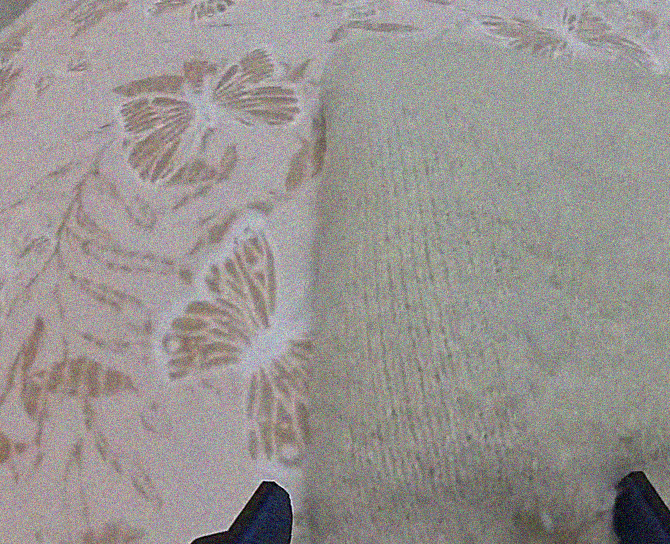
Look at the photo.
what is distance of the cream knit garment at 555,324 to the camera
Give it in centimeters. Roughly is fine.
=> 12 cm
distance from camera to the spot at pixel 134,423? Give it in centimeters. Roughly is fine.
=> 18 cm
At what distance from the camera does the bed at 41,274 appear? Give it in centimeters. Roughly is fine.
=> 23 cm
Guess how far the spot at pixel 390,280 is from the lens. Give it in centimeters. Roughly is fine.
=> 14 cm
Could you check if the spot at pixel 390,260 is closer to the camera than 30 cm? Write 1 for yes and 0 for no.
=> 1
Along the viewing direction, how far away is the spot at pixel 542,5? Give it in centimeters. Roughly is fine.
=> 37 cm
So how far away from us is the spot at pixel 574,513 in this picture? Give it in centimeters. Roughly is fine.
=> 9 cm
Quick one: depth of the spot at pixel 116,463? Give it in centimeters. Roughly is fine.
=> 17 cm
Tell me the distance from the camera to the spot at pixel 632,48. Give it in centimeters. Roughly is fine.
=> 33 cm
